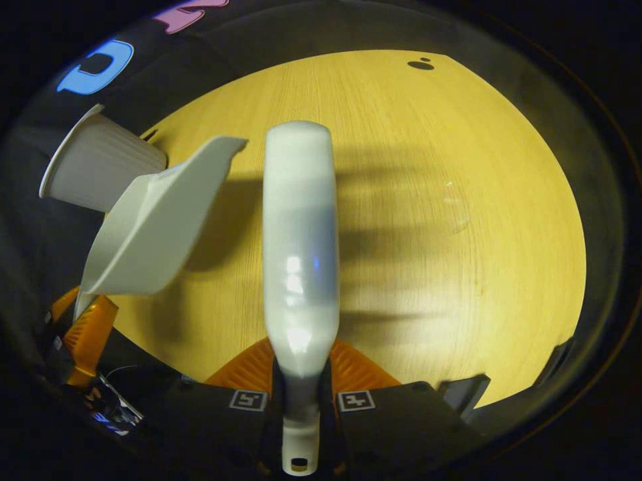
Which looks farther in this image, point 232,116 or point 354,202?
point 232,116

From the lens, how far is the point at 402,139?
0.205m

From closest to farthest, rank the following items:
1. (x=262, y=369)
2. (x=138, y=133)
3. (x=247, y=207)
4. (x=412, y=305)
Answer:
(x=262, y=369) < (x=412, y=305) < (x=247, y=207) < (x=138, y=133)

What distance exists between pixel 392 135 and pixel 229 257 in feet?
0.842

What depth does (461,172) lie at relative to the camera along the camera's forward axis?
0.181 m

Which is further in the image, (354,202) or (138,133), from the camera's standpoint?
(138,133)

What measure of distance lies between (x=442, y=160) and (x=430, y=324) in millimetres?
186

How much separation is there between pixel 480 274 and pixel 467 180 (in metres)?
0.107

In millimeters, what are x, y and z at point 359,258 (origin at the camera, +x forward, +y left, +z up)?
(194, -36, -18)

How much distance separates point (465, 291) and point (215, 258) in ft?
0.940

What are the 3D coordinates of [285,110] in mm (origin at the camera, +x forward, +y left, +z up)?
(265, 48, 225)

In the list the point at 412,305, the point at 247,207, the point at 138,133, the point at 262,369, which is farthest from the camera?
the point at 138,133

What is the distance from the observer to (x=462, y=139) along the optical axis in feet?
0.607

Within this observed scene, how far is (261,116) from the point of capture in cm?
27.7

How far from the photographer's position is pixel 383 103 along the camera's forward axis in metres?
0.222

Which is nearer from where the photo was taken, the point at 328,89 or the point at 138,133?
the point at 328,89

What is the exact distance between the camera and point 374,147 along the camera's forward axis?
213 mm

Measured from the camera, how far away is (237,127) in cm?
28.8

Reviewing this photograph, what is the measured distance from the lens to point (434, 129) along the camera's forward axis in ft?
0.647

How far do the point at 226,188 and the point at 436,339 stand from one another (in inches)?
12.65

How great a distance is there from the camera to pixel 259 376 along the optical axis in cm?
8.0

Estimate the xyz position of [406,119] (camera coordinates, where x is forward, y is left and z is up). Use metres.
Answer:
(0.209, -0.110, 0.168)

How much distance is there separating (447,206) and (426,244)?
0.048m
